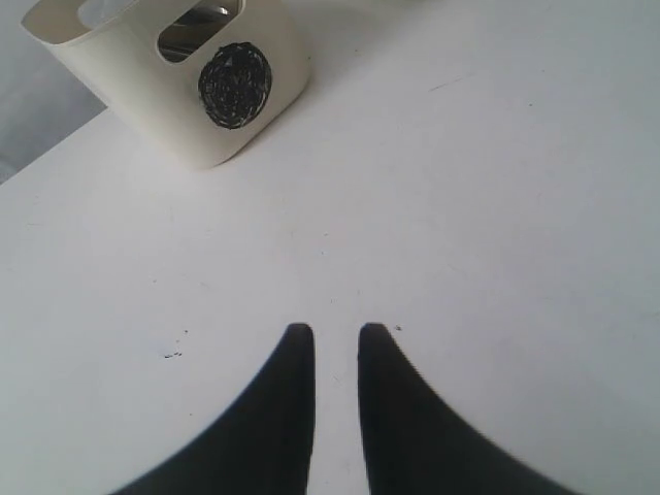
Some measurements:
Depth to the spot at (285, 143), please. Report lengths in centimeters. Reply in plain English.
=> From the lens, the spot at (285, 143) is about 42 cm away.
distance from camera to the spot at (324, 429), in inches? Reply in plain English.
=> Seen from the camera, the spot at (324, 429) lies at a depth of 9 in.
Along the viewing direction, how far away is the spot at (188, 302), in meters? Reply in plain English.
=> Looking through the camera, the spot at (188, 302) is about 0.34 m away.
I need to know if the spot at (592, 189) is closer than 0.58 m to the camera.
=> Yes.
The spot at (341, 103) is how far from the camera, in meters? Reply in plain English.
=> Seen from the camera, the spot at (341, 103) lies at a depth of 0.43 m.
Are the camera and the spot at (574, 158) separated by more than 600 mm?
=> No.
